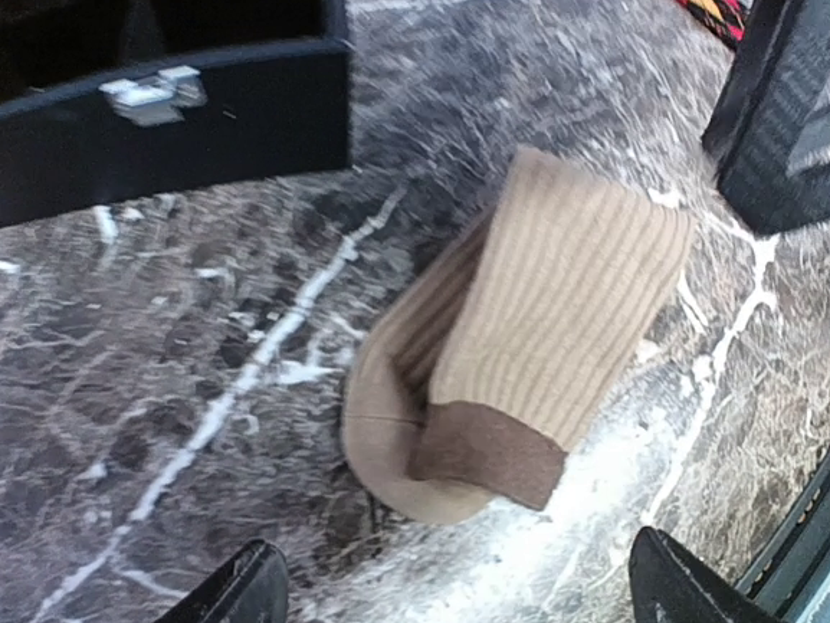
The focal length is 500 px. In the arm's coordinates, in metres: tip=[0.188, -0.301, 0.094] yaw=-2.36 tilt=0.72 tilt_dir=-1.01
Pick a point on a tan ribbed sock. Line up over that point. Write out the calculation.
Tan ribbed sock: pixel (389, 380)
Where the gripper would land: (412, 509)
Offset right in the picture ≈ -0.009 m
Offset up in the picture ≈ 0.048 m
Picture right, in the arm's axes = (cos(yaw), sin(yaw)) = (cos(-2.36), sin(-2.36)) = (-0.710, -0.704)
Picture up, in the arm's axes = (-sin(yaw), cos(yaw)) = (0.704, -0.710)
Move = offset right × picture right + offset up × picture up = -0.009 × (-0.710, -0.704) + 0.048 × (0.704, -0.710) = (0.040, -0.028) m
New position = tip + move = (0.188, -0.301) + (0.040, -0.028) = (0.228, -0.329) m
Distance to move = √(0.040² + (-0.028)²) = 0.049 m
Lined up before moving (within 0.02 m)? 0.049 ≥ 0.02, so no
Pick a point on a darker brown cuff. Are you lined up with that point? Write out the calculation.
Darker brown cuff: pixel (475, 445)
Where the gripper would land: (412, 509)
Offset right in the picture ≈ 0.020 m
Offset up in the picture ≈ 0.023 m
Picture right, in the arm's axes = (cos(yaw), sin(yaw)) = (cos(-2.36), sin(-2.36)) = (-0.710, -0.704)
Picture up, in the arm's axes = (-sin(yaw), cos(yaw)) = (0.704, -0.710)
Move = offset right × picture right + offset up × picture up = 0.020 × (-0.710, -0.704) + 0.023 × (0.704, -0.710) = (0.002, -0.030) m
New position = tip + move = (0.188, -0.301) + (0.002, -0.030) = (0.190, -0.331) m
Distance to move = √(0.002² + (-0.030)²) = 0.030 m
Lined up (within 0.02 m)? 0.030 ≥ 0.02, so no
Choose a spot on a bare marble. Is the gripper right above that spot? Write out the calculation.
Bare marble: pixel (183, 331)
Where the gripper would land: (412, 509)
Offset right in the picture ≈ -0.091 m
Offset up in the picture ≈ 0.065 m
Picture right, in the arm's axes = (cos(yaw), sin(yaw)) = (cos(-2.36), sin(-2.36)) = (-0.710, -0.704)
Picture up, in the arm's axes = (-sin(yaw), cos(yaw)) = (0.704, -0.710)
Move = offset right × picture right + offset up × picture up = -0.091 × (-0.710, -0.704) + 0.065 × (0.704, -0.710) = (0.110, 0.018) m
New position = tip + move = (0.188, -0.301) + (0.110, 0.018) = (0.298, -0.283) m
Distance to move = √(0.110² + 0.018²) = 0.111 m
Lined up (within 0.02 m)? 0.111 ≥ 0.02, so no
